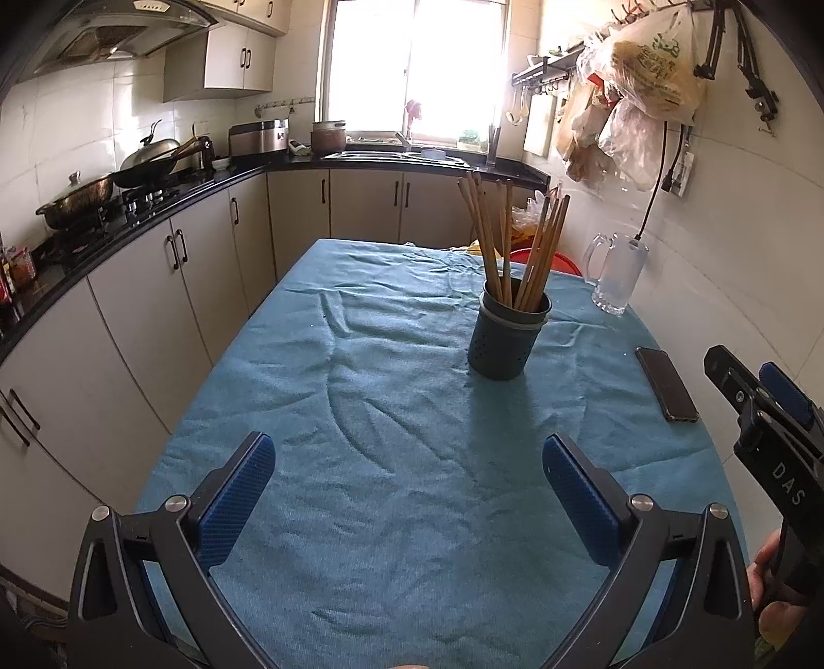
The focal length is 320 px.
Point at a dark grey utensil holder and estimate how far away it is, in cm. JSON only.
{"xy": [508, 336], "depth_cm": 32.9}
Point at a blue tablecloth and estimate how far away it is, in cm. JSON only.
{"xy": [360, 411], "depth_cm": 31.4}
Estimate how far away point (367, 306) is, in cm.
46.4
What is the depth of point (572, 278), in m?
0.638
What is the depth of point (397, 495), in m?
0.248
